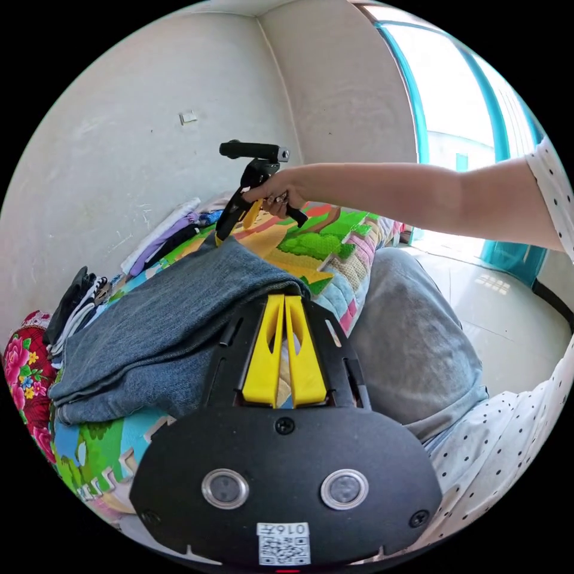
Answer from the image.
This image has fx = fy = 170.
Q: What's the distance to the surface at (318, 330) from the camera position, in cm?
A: 9.0 cm.
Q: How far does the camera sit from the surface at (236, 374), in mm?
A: 67 mm.
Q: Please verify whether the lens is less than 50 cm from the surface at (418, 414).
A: Yes.
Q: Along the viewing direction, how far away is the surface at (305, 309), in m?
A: 0.106 m.
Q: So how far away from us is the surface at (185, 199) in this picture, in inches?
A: 35.8 in.
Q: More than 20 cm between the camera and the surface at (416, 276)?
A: Yes.
